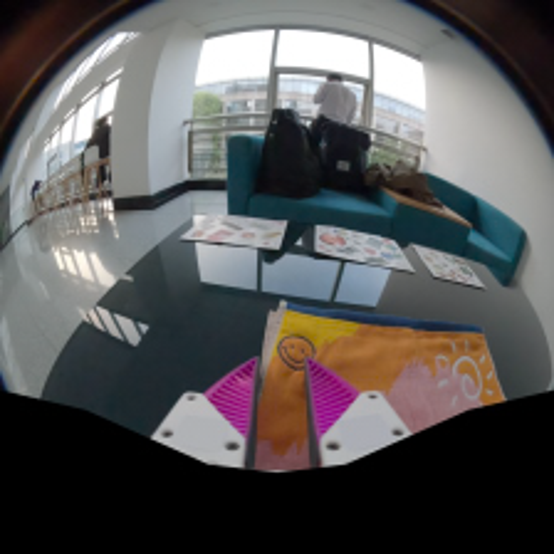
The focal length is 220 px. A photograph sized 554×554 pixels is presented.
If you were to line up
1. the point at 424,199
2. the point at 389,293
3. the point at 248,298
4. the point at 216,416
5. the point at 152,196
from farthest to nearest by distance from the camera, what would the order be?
the point at 152,196, the point at 424,199, the point at 389,293, the point at 248,298, the point at 216,416

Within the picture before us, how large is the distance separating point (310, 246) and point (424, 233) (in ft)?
2.208

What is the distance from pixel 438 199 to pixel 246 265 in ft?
5.268

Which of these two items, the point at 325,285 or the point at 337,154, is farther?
the point at 337,154

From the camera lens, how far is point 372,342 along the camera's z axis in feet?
0.730

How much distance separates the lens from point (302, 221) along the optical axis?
2.729 ft

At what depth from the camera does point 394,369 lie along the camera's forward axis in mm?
190

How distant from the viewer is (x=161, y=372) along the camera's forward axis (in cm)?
17.9

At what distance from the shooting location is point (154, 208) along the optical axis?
2.201 m

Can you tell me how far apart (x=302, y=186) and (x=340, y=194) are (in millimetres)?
289

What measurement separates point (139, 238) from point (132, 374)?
1801 mm

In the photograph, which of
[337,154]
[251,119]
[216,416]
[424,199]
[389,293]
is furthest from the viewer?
[251,119]

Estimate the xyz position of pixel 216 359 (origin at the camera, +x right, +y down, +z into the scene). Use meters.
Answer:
(-0.062, 0.084, 0.202)

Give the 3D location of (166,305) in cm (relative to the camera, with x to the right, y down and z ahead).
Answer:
(-14.6, 3.8, 25.9)

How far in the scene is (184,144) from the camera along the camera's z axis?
2.392m

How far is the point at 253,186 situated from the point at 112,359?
32.23 inches

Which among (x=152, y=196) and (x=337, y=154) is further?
(x=152, y=196)

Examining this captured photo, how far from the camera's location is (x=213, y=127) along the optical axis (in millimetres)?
2366

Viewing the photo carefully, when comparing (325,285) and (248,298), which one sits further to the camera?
(325,285)

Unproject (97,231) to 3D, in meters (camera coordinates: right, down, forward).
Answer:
(-2.020, -0.507, 1.738)

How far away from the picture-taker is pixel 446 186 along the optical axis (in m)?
1.122

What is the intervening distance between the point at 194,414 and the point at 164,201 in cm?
285.7

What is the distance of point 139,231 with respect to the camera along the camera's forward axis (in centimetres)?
169.8
